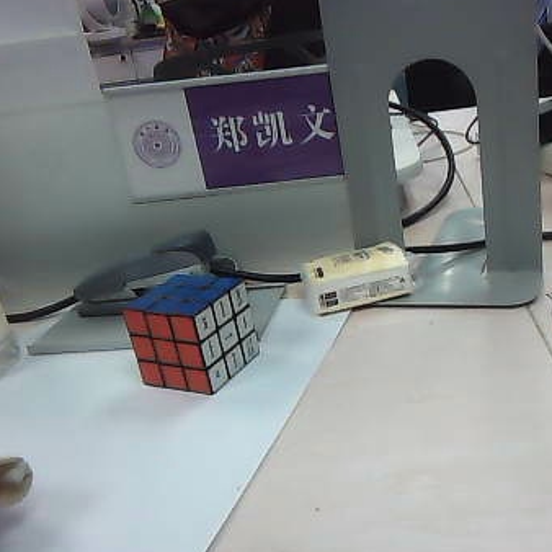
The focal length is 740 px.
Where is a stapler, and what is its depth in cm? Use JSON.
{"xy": [103, 293], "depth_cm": 60.7}
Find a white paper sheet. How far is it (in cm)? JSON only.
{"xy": [142, 471], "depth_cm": 41.2}
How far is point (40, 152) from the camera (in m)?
0.59
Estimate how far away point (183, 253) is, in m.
0.59
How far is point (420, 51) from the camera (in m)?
0.53
